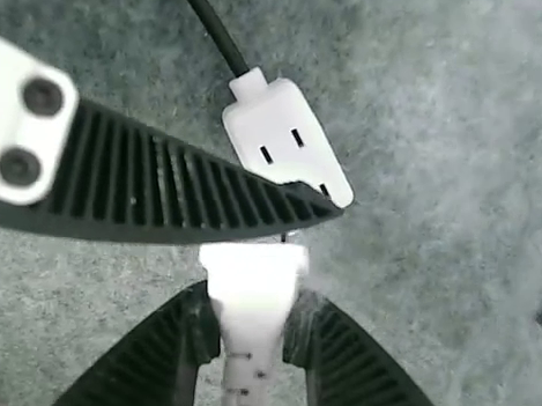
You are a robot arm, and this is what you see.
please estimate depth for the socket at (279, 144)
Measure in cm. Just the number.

17.9

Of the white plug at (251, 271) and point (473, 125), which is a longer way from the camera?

point (473, 125)

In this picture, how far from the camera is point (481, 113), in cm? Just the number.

20.1

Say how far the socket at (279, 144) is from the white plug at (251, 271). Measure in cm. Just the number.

7.7

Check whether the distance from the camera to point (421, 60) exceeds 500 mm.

no

